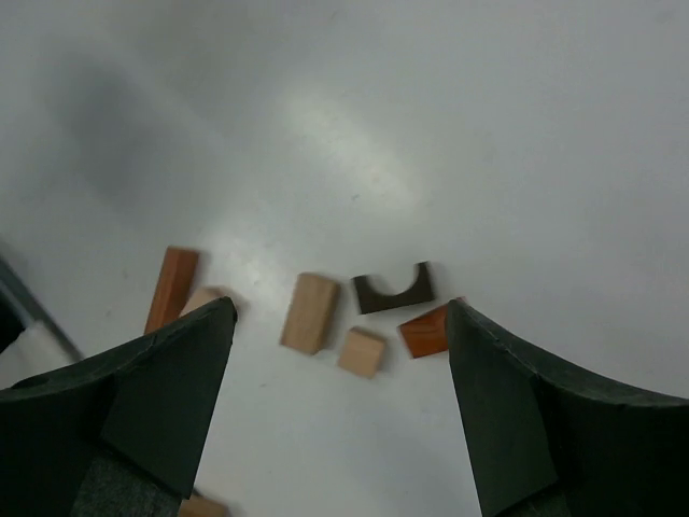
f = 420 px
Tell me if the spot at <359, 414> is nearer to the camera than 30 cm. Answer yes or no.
No
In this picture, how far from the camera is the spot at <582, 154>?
33.7 cm
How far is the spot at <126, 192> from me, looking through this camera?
39.8 cm
